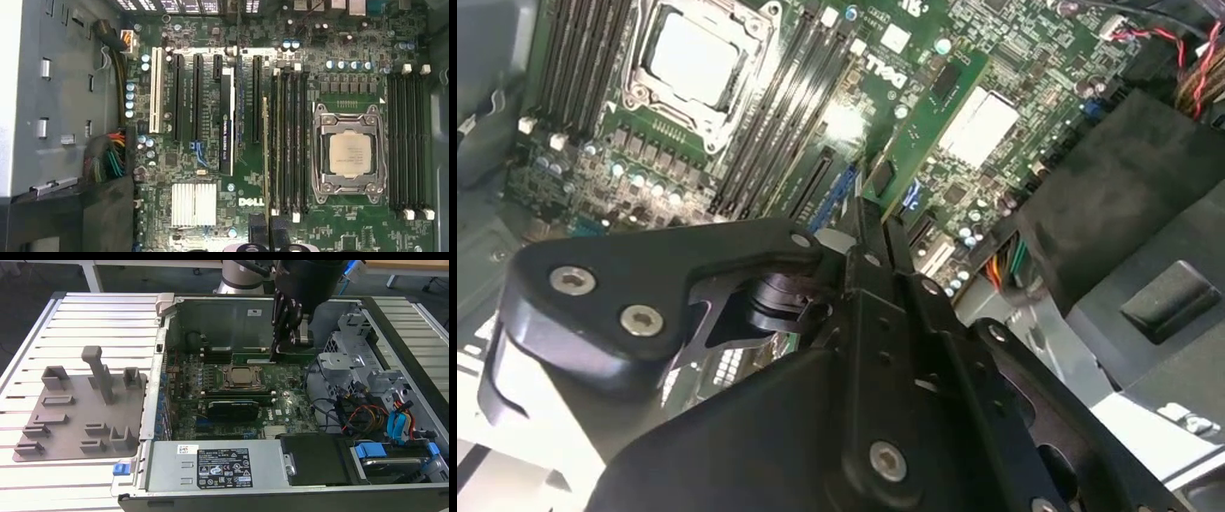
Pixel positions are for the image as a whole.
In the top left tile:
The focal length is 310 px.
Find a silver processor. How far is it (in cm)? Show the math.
Location: (349, 153)
Edge pixels: (349, 130), (349, 176)
Apparent span = 176 - 130 = 46 px
Actual span ≈ 4.8 cm
Depth = focal length × actual span / apparent span = 310 × 4.8 / 46 = 32.3 cm
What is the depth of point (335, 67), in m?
0.327
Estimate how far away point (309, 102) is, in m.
0.324
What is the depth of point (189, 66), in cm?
32.1
